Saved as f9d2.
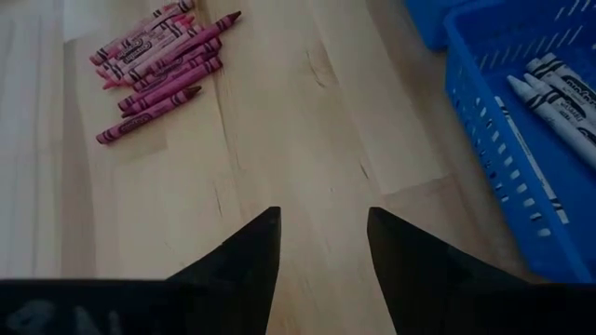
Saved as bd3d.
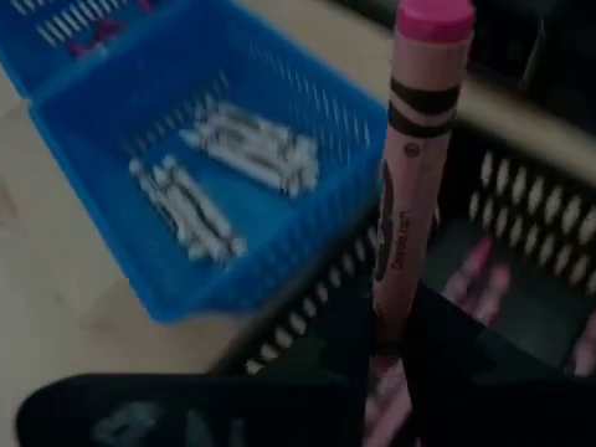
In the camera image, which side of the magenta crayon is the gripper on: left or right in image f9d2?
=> Right.
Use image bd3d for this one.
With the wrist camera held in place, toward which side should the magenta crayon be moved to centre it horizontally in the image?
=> Left.
